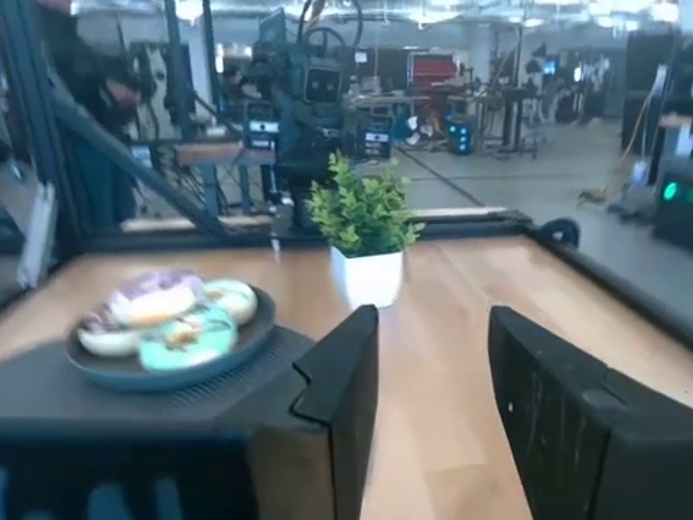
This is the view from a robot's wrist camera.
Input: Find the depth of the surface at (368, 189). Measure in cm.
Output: 49.2 cm.
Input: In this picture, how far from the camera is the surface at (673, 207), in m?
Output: 3.209 m.
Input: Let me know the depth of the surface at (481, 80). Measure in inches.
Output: 152.1 in.
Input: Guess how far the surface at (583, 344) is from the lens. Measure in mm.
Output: 459 mm.
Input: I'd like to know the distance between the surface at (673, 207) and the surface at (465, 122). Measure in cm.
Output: 174.5 cm.
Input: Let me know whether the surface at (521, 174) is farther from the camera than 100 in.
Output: Yes.
